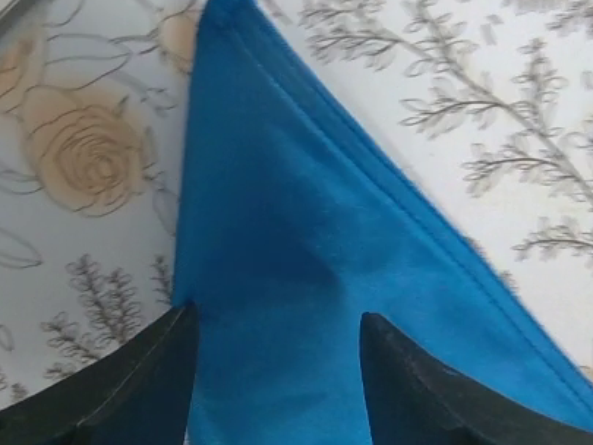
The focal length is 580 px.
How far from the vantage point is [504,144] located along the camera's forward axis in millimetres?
173

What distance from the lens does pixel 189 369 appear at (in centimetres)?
14.2

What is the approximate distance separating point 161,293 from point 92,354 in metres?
0.02

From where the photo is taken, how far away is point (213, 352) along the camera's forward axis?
15.7cm

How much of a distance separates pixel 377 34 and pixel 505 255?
7.7 centimetres

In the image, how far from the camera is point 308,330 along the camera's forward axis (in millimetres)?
163

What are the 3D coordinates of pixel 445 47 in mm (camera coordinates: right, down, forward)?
(41, -48, 163)

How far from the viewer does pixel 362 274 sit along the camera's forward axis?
6.43 inches

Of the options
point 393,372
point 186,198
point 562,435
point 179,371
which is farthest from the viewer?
point 186,198

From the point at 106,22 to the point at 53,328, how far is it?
0.08 m

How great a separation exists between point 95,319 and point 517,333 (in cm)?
12.8

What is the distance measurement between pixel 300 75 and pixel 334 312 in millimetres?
66

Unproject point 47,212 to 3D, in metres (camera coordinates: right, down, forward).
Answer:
(-0.062, -0.002, 0.141)

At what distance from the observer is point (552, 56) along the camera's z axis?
0.17m

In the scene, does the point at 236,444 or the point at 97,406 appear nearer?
the point at 97,406

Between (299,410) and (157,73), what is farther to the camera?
(299,410)

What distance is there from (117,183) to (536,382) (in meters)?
0.14

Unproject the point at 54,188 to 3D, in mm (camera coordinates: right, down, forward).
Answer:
(-60, -8, 140)

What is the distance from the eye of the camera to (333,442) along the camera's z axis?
17.1cm

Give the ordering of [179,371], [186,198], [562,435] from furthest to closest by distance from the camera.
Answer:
[186,198] → [179,371] → [562,435]

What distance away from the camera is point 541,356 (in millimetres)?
186

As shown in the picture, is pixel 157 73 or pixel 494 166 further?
pixel 494 166

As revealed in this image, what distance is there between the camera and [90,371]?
0.10 meters
